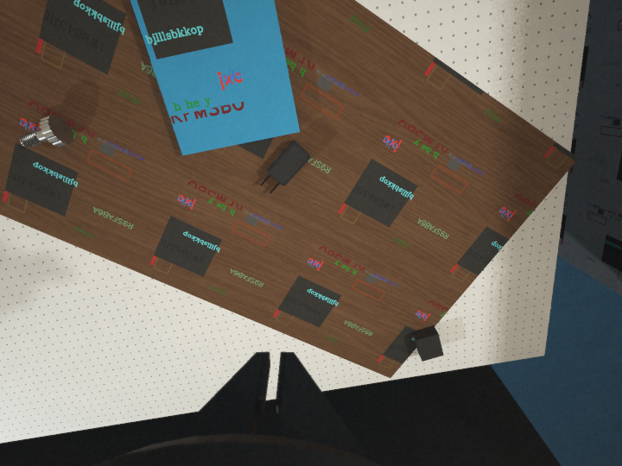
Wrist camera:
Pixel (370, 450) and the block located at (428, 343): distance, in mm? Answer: 274 millimeters
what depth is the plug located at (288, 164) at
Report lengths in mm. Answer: That's 336 millimeters.
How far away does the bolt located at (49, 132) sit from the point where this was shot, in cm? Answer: 30.7 centimeters or so.
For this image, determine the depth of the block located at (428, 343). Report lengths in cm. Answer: Somewhere near 43.4 centimeters.
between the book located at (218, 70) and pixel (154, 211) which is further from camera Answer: Pixel (154, 211) is further.
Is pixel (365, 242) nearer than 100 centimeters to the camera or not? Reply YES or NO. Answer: YES
